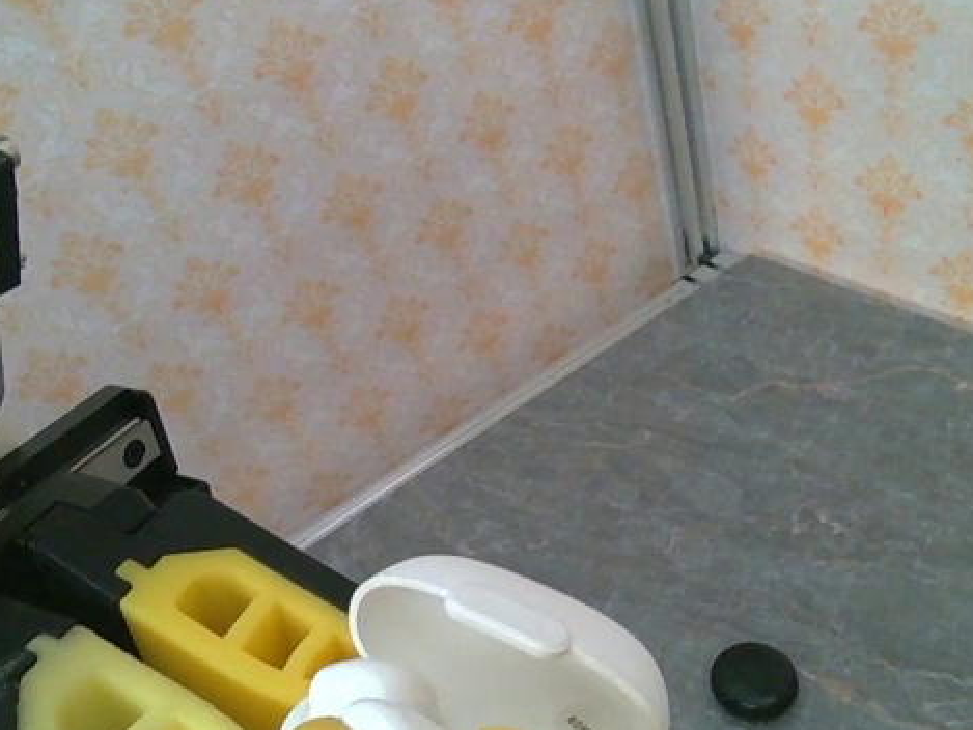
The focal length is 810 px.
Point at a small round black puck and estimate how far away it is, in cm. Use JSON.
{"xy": [756, 683], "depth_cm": 47.7}
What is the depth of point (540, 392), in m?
0.773
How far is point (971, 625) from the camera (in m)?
0.476
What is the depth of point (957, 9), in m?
0.526
